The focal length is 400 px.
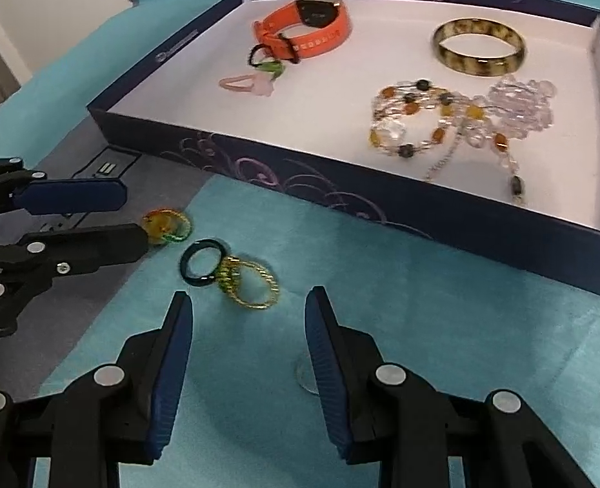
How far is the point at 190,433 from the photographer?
0.405 feet

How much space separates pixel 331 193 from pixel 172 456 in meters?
0.116

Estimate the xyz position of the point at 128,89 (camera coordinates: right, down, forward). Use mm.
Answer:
(-120, -108, 244)

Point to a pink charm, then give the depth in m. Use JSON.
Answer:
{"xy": [243, 83], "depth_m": 0.244}

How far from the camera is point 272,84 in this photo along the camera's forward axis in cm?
23.5

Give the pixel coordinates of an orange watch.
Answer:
(308,24)

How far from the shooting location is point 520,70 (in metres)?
0.190

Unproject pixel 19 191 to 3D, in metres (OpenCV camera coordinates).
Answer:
(-0.139, -0.024, 0.161)

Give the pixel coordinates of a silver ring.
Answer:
[302,380]

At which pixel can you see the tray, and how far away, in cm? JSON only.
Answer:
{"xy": [372, 204], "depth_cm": 14.9}

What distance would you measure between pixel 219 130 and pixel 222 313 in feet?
0.382

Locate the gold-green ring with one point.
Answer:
[253,282]

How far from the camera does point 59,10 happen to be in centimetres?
69.0

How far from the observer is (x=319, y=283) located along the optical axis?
0.491 feet

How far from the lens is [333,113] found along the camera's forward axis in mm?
205

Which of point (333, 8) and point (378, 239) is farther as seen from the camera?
point (333, 8)

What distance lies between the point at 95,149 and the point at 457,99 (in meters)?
0.235

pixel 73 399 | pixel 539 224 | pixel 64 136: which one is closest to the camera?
pixel 73 399

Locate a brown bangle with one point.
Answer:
(479, 46)

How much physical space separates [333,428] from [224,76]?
0.794ft

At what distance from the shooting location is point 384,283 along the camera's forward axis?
0.143m

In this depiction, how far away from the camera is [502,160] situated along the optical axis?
0.158m

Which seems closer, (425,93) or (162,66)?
(425,93)
